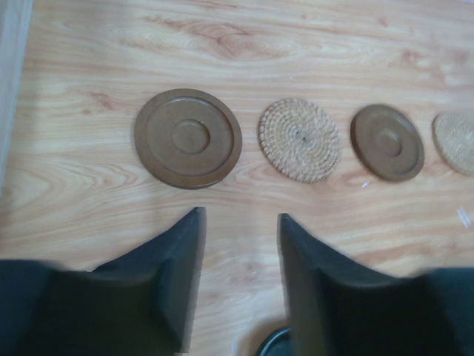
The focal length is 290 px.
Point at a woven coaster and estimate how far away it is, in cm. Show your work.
Pixel: (299, 139)
Edge pixels: (261, 114), (336, 164)
Apparent size = √((336 − 261)² + (164 − 114)²) = 90 px
True size ≈ 10.6 cm
Depth = focal length × true size ÷ apparent size = 290 × 10.6 ÷ 90 = 34.2 cm
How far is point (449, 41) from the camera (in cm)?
50.0
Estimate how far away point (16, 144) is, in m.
0.255
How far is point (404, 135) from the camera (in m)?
0.386
